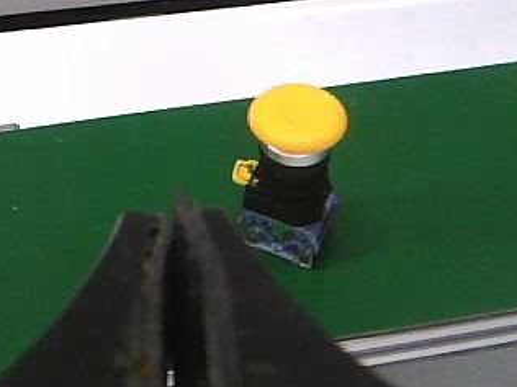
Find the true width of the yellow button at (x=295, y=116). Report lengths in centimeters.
3.8 centimeters.
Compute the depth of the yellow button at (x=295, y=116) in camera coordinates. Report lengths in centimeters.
31.3 centimeters.
